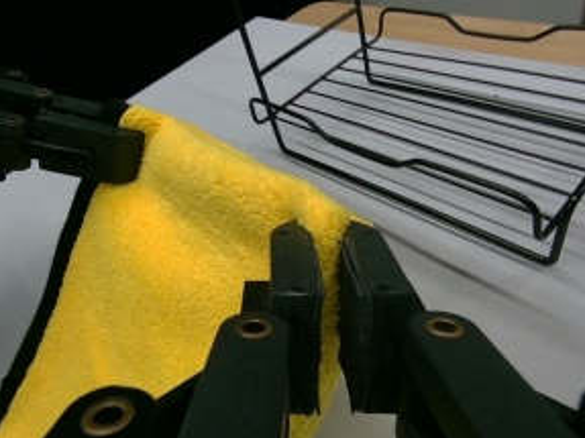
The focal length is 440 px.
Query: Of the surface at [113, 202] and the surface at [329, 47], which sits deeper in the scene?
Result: surface at [329, 47]
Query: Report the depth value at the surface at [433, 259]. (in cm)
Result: 23.7
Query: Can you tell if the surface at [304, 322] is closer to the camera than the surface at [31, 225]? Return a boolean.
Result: true
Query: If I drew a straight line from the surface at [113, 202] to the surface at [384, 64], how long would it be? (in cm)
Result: 29.5
